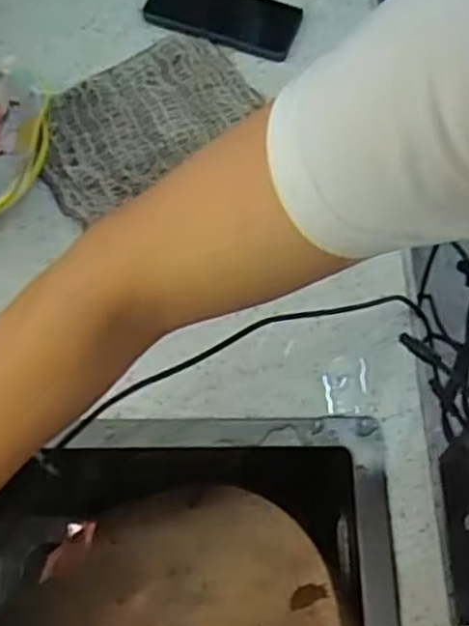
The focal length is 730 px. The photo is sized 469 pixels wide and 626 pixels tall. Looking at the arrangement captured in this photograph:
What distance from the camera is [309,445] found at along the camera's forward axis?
0.60 meters

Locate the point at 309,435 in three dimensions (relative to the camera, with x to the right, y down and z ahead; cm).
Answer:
(6.2, 10.1, 60.0)

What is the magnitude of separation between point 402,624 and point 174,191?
393 millimetres

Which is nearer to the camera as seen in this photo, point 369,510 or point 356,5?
point 369,510

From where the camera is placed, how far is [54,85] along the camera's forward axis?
78.7 centimetres

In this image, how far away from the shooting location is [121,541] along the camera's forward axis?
699 mm

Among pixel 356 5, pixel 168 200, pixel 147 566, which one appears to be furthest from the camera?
pixel 356 5

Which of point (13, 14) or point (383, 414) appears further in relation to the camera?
point (13, 14)

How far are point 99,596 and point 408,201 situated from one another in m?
0.53

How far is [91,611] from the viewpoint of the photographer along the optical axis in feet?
2.13

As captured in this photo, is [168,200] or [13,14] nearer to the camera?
[168,200]

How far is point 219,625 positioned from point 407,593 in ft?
0.49

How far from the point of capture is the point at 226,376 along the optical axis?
0.63 metres

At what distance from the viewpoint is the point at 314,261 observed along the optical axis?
13.01 inches

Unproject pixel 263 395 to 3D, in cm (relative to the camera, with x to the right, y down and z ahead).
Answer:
(2.5, 7.1, 62.2)

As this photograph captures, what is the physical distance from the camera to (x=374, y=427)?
608 millimetres

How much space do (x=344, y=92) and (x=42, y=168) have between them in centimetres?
51.0

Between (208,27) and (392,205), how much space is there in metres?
0.61

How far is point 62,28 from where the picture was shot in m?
0.80

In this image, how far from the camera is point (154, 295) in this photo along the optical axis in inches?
13.86

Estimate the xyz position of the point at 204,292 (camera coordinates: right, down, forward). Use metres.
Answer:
(-0.014, -0.010, 0.349)

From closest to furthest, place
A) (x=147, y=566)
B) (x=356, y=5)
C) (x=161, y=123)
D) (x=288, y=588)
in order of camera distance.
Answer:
1. (x=288, y=588)
2. (x=147, y=566)
3. (x=161, y=123)
4. (x=356, y=5)

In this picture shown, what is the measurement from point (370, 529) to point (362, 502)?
0.02m
